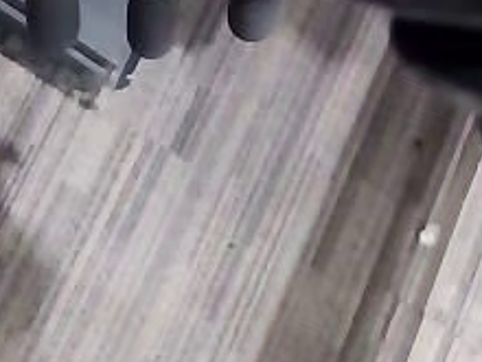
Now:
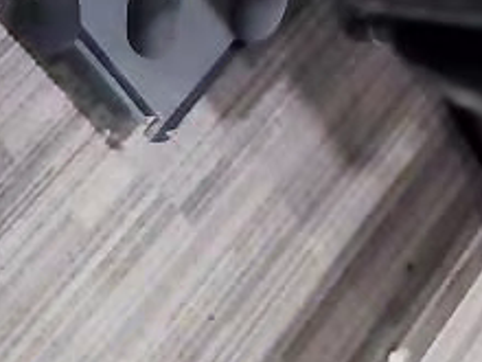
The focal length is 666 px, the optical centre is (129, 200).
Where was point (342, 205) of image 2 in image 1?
[333, 102]
